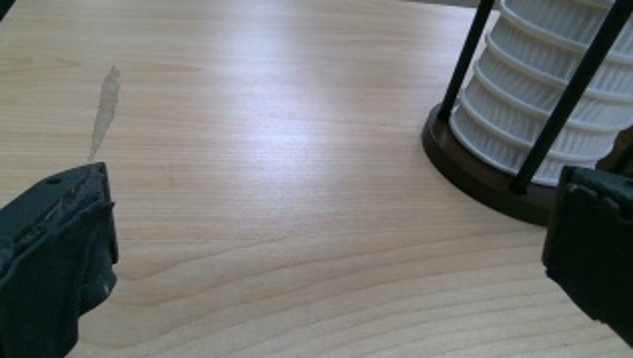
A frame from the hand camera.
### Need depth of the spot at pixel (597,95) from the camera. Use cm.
approx. 19.2 cm

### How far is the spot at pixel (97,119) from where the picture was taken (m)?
approx. 0.210 m

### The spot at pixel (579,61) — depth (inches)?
approx. 7.4 in

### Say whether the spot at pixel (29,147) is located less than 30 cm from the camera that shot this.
yes

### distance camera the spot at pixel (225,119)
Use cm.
approx. 23.4 cm

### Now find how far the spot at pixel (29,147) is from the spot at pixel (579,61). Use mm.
approx. 240 mm

